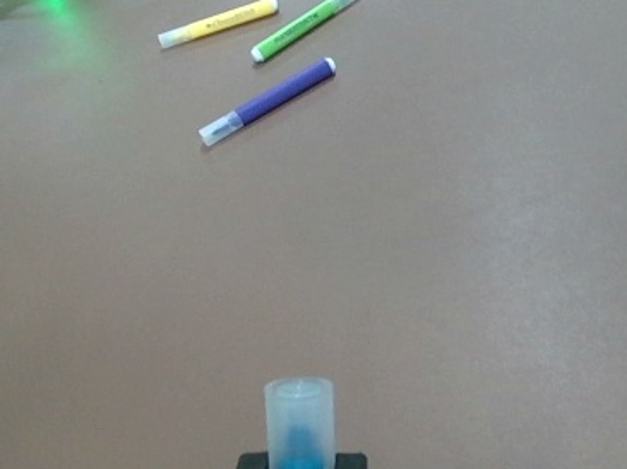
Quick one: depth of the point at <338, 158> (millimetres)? about 498 millimetres
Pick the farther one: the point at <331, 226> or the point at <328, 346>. the point at <331, 226>
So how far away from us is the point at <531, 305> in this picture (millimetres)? about 353 millimetres
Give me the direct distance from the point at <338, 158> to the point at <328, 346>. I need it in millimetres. about 171 millimetres
